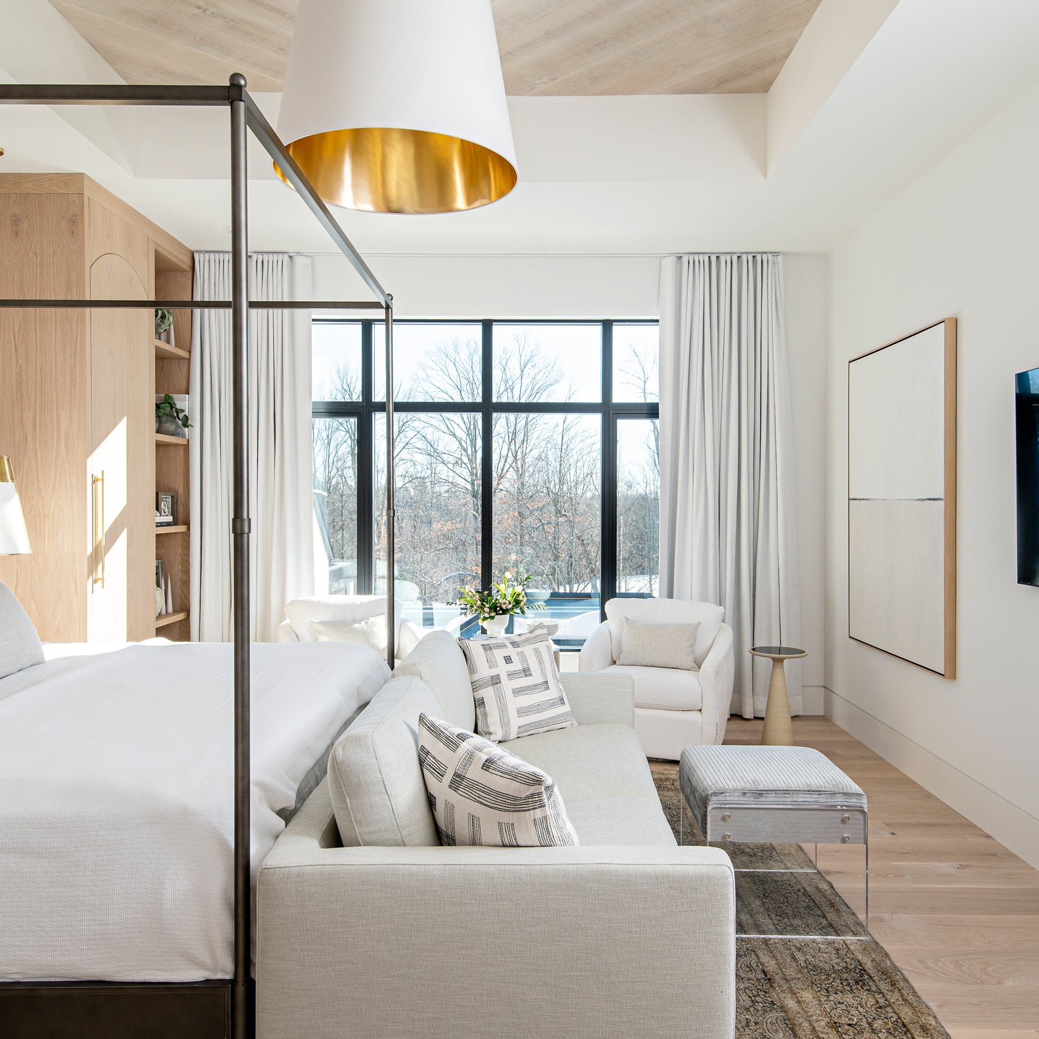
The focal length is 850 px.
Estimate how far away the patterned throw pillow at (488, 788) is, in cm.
163.7
